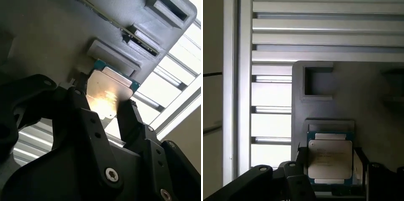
How far from the cpu located at column 330, row 160 is the raised stop block located at column 329, row 126 (cm)? Reply in plain English.
The real-world distance between the raised stop block located at column 329, row 126 and the cpu located at column 330, row 160 is approximately 4.4 cm.
Compute the depth of the raised stop block located at column 329, row 126 in camera coordinates. Report lengths in cm. Reply in plain English.
Looking through the camera, the raised stop block located at column 329, row 126 is about 19.0 cm away.
Need depth of the point at column 332, row 144 from the camera. Report lengths in cm. Reply in plain English.
Looking through the camera, the point at column 332, row 144 is about 15.6 cm away.
Determine whether the point at column 329, row 30 is positioned farther from the camera than the cpu located at column 330, row 160. Write 1 for yes and 0 for no.
1
Depth estimate for the point at column 307, row 124, please. Report lengths in cm. Reply in plain English.
The distance between the lens and the point at column 307, row 124 is 19.5 cm.
Depth estimate for the point at column 281, row 171, please. Report lengths in cm. Reply in plain English.
From the lens, the point at column 281, row 171 is about 11.1 cm away.
The point at column 275, row 152 or the point at column 269, row 172: which one is farther away from the camera? Reply in plain English.
Seen from the camera, of the point at column 275, row 152 and the point at column 269, row 172 the further one is the point at column 275, row 152.
